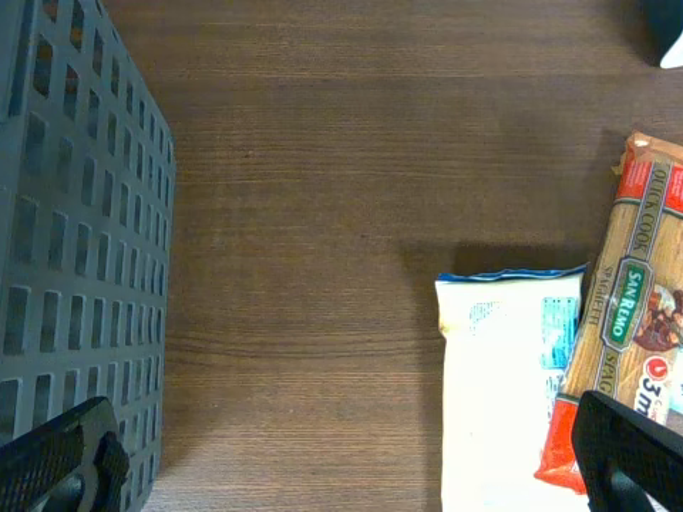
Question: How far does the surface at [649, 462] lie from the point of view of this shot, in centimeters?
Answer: About 7.1 cm from the camera.

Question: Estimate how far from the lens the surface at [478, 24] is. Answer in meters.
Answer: Estimated at 0.466 m.

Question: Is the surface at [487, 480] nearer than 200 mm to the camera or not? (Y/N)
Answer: N.

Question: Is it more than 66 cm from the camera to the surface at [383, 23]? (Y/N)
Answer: N.

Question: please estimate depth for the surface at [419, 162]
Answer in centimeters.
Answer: Roughly 44.2 cm.

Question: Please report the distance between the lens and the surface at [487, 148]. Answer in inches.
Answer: Depth: 17.4 in.

